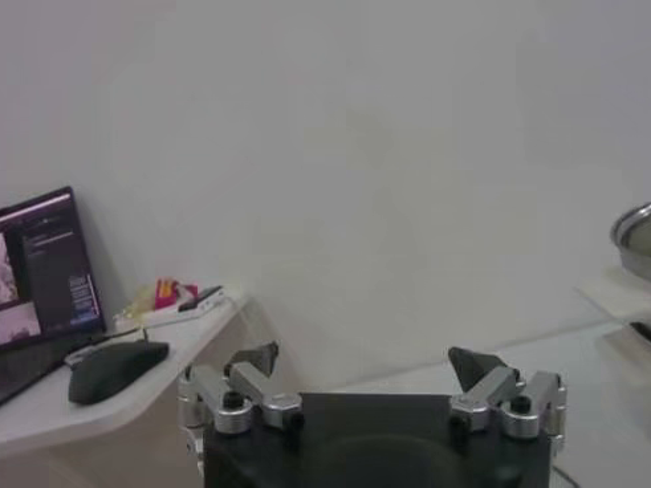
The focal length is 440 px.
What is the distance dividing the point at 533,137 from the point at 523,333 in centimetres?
29.5

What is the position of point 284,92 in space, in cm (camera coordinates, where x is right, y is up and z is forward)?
(-6.0, 22.3, 64.7)

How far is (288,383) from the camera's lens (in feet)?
2.448

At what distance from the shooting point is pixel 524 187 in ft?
2.014

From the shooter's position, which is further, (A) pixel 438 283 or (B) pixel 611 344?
(A) pixel 438 283

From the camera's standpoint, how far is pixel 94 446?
0.852 metres

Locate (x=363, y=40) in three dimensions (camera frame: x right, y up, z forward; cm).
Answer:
(5.5, 28.6, 61.1)

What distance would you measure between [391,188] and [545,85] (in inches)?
9.96

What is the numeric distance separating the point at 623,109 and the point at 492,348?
0.387 metres

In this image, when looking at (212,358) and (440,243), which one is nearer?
(440,243)

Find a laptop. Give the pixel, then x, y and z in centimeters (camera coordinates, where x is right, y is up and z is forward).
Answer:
[3, 287], at (-55.9, -7.5, 78.0)

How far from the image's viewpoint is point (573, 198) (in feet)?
1.981

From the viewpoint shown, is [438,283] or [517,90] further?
[438,283]

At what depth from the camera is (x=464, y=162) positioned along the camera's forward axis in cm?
62.2

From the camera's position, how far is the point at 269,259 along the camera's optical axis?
0.706 metres

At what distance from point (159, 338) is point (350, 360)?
297 mm

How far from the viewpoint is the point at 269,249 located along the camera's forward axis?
702 mm

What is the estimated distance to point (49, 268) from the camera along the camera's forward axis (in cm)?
75.5
